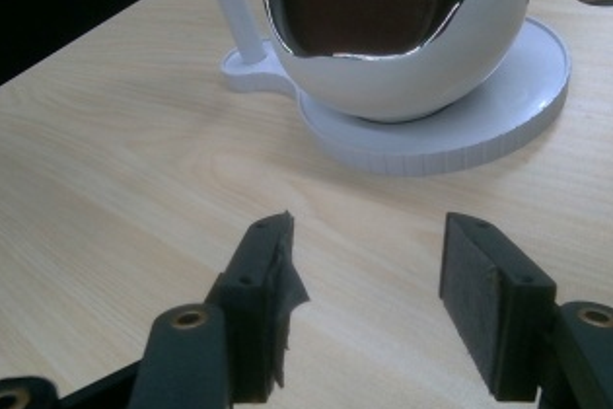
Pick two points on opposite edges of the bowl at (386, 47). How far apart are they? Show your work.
Physical size ≈ 11.2 cm
Edge pixels: (277, 53), (504, 53)
Size in pixels = 504 − 277 = 227 px
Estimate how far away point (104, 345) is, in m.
0.204
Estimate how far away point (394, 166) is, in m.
0.230
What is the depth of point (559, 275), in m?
0.173
